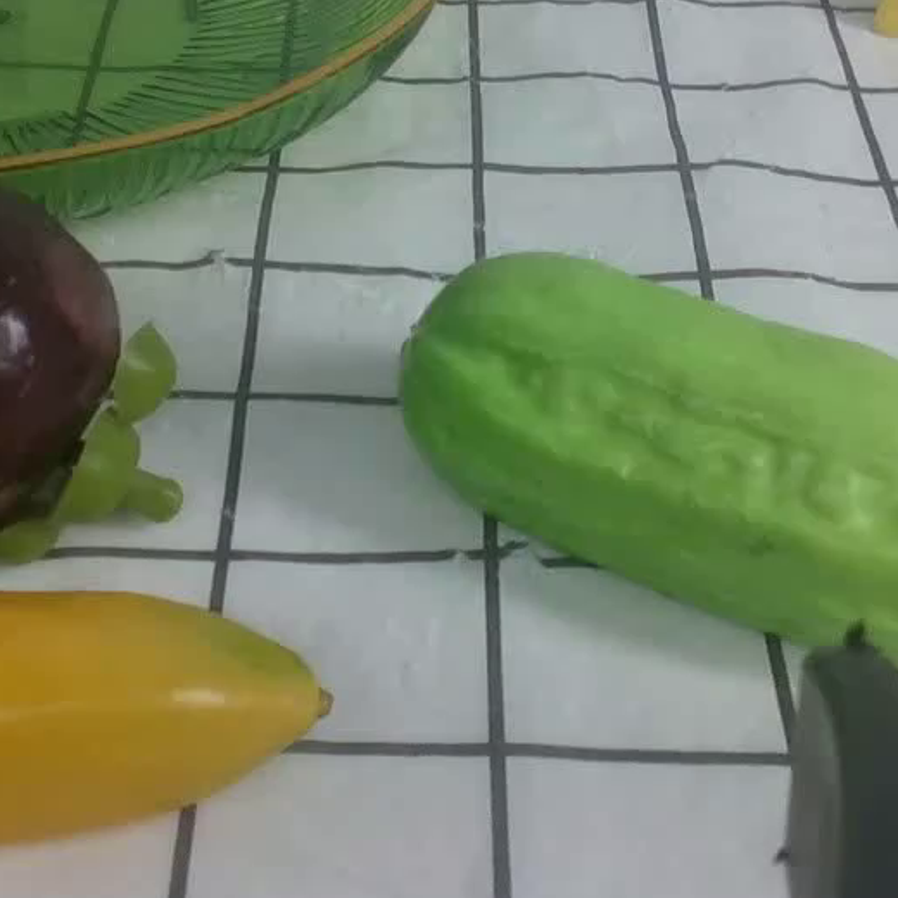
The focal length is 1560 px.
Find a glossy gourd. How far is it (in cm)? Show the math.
Location: (757, 458)
Edges: (740, 624), (840, 338)
Apparent span = √((840 - 740)² + (624 - 338)²) = 303 px
Real span ≈ 5.0 cm
Distance from the camera = focal length × real span / apparent span = 1560 × 5.0 / 303 = 25.7 cm
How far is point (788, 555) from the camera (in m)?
0.243
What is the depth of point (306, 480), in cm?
29.4
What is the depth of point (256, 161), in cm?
36.8
